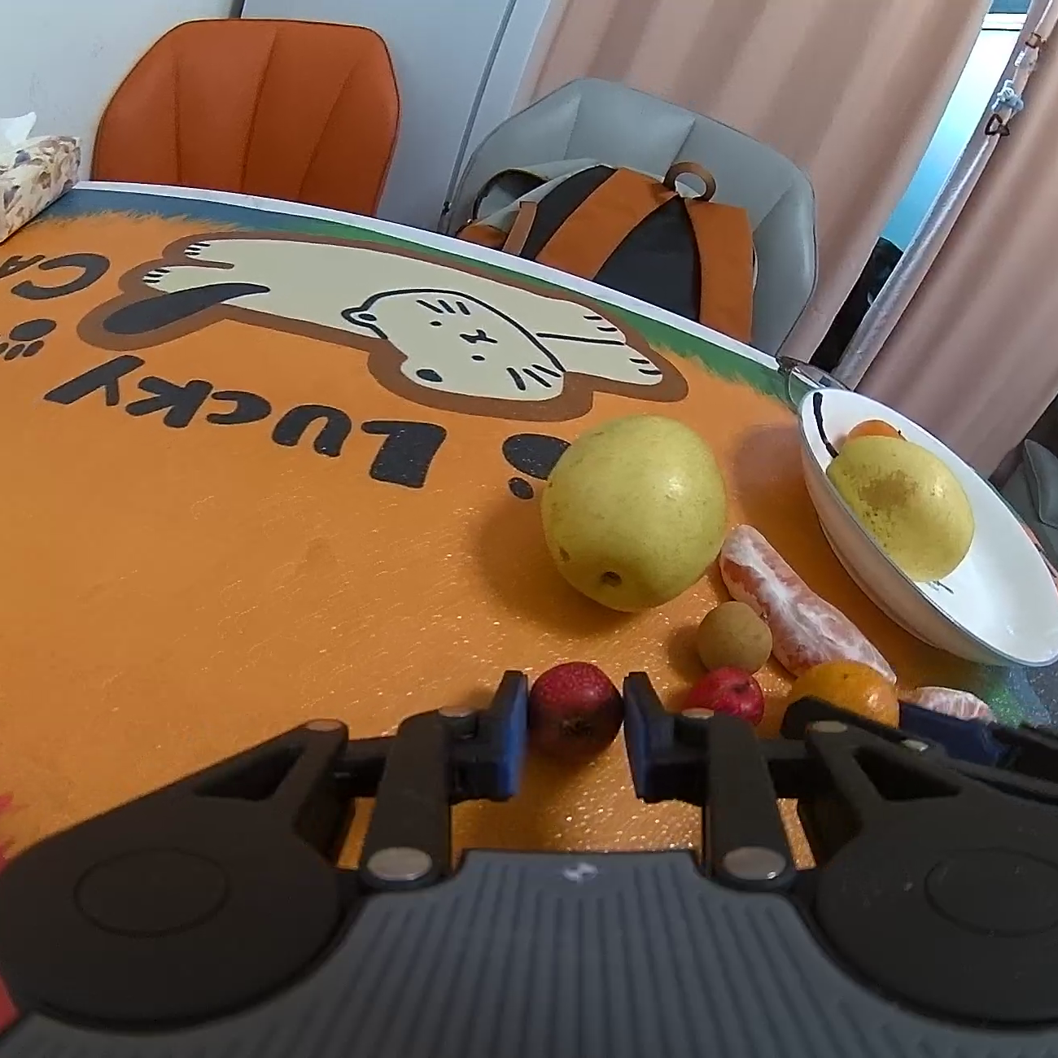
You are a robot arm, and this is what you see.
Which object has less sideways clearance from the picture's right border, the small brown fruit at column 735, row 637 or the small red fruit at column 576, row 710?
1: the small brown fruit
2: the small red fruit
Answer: 1
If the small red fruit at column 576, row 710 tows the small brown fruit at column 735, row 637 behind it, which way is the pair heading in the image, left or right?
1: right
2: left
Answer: 2
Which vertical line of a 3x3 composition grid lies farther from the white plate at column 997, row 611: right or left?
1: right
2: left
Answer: 2
